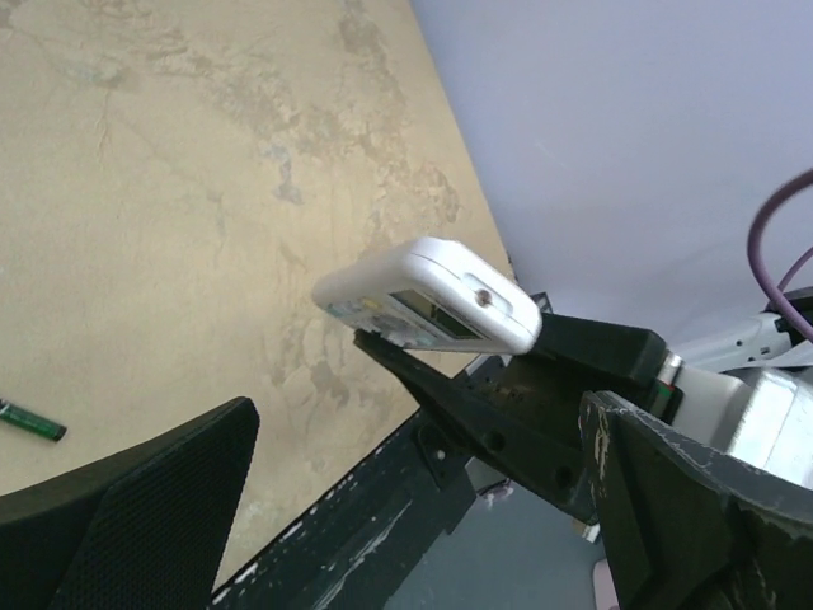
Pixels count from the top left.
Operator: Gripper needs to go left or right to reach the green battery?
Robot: Left.
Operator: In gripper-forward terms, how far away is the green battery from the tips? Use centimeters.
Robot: 7.2 centimetres.
